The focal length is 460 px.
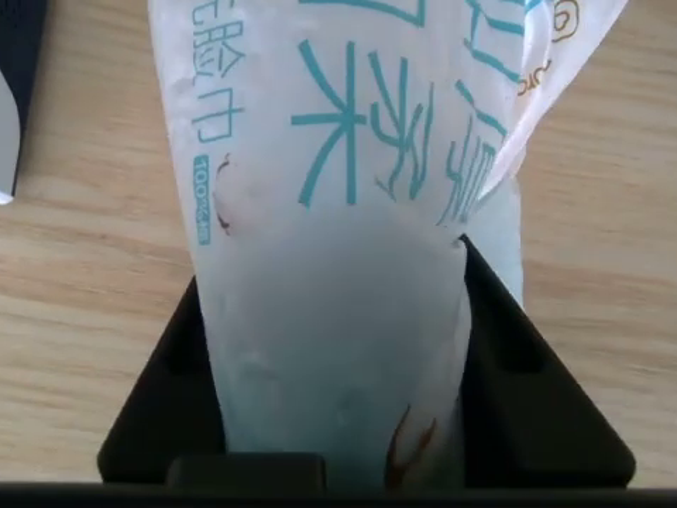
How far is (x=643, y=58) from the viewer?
0.156 metres

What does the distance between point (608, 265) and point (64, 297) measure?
0.171 meters

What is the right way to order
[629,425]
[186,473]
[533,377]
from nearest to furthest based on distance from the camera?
1. [186,473]
2. [533,377]
3. [629,425]

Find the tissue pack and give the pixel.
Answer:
(334, 282)

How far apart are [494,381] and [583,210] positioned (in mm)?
101

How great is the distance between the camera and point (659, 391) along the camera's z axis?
0.160 metres

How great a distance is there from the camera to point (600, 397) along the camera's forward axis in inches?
6.22

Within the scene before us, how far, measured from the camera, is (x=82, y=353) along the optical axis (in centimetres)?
13.1

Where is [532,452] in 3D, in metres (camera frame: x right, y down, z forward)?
(0.027, 0.028, 0.067)

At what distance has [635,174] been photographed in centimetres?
15.7

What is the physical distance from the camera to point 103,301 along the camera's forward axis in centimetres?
13.2

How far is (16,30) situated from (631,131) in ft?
0.614

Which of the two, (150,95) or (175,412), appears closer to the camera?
(175,412)

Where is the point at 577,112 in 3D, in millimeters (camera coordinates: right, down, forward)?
(77, -46, 155)

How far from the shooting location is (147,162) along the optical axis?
13.2cm

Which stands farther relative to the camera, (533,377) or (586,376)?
(586,376)

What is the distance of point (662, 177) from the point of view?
0.158m
